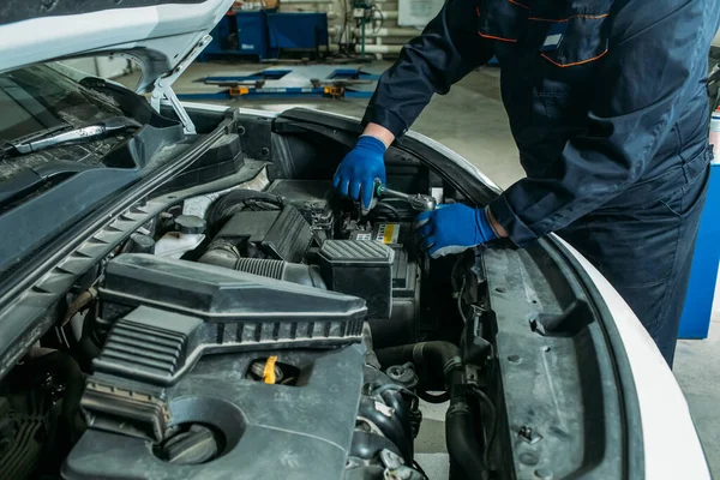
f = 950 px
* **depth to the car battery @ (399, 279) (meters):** 1.86
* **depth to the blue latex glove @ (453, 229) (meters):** 1.81
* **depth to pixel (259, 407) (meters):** 1.34
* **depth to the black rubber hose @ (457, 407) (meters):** 1.52
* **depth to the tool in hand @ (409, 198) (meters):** 2.01
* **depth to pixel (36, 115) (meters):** 1.88
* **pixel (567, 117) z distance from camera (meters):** 1.93
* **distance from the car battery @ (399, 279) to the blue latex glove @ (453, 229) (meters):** 0.15
